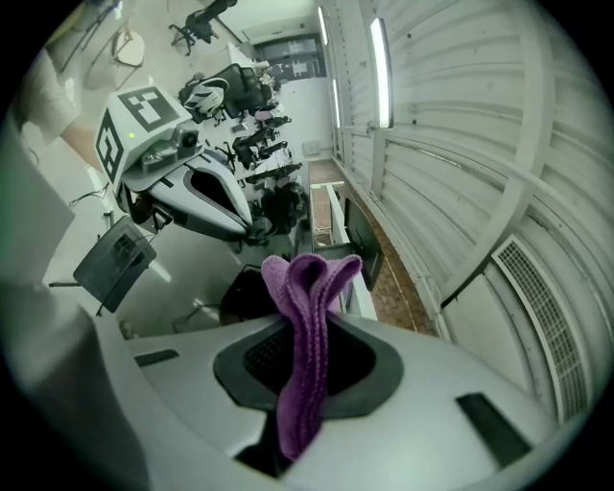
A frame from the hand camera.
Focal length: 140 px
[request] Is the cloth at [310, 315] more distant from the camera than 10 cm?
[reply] no
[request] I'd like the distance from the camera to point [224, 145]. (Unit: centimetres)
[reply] 230.9 cm
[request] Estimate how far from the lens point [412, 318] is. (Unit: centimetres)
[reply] 94.4 cm
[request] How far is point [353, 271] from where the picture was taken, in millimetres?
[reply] 108 mm
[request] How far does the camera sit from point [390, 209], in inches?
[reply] 83.8 in
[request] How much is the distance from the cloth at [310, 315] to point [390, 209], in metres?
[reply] 2.481 m
